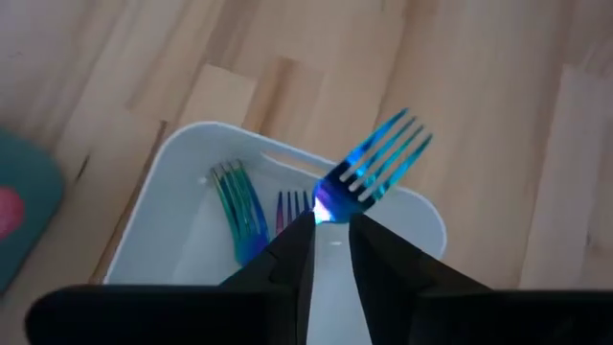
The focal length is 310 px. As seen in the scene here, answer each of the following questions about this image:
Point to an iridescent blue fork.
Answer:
[375,166]

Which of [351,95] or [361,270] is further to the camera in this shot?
[351,95]

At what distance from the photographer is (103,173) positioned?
21.1 centimetres

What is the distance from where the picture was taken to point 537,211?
0.786 feet

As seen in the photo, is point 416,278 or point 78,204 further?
point 78,204

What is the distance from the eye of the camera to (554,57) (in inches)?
10.21

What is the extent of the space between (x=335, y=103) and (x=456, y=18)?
5.09 inches

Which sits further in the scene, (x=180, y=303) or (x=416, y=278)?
(x=416, y=278)

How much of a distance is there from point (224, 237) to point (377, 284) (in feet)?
0.510

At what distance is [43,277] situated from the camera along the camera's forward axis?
0.199 metres

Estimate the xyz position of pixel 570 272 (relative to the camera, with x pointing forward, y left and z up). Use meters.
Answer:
(0.235, -0.201, -0.074)

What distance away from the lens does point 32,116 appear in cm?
21.2

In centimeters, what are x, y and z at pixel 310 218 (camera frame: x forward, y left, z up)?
(9.8, -0.1, -1.3)

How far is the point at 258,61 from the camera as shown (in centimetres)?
23.3

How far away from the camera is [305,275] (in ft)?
0.236

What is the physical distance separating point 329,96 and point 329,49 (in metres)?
0.038

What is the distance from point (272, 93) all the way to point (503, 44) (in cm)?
19.7

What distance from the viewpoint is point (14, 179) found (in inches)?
6.69
